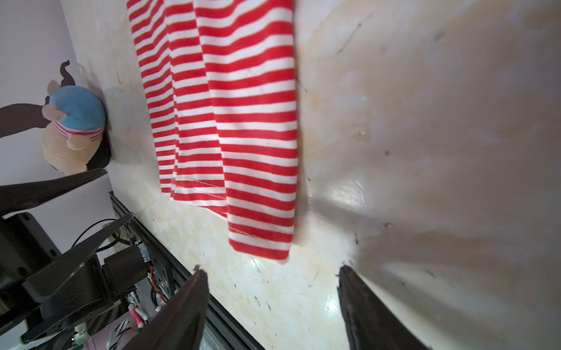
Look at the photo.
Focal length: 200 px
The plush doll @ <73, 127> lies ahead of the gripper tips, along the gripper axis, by 0.27 meters.
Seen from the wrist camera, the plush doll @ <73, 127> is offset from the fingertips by 0.36 meters to the left.
